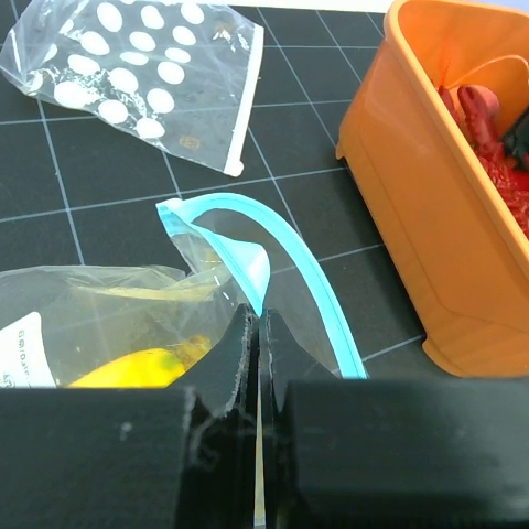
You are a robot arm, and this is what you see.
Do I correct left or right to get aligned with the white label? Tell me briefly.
Relative to the end effector, the white label falls on the left.

